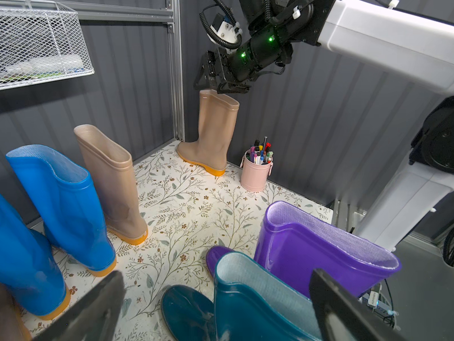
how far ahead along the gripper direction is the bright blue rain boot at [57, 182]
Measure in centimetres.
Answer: 19.0
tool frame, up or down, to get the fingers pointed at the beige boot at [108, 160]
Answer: down
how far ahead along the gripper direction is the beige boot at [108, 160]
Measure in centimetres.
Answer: 24.7
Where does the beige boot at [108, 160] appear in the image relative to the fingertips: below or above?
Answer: Above.
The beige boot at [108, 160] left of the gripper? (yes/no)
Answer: Yes.
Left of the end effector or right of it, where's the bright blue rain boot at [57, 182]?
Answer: left
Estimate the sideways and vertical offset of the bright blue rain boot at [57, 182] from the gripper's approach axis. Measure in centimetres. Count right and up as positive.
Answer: [-24.2, -6.1]
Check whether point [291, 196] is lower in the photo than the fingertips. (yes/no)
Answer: No.
